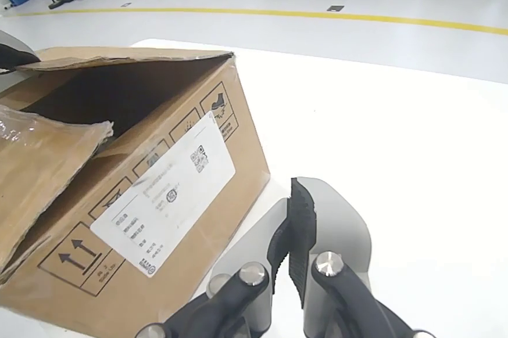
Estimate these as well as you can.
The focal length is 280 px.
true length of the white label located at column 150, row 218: 12.2 centimetres
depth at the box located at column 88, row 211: 16.2 centimetres
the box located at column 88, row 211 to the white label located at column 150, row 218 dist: 4.6 centimetres
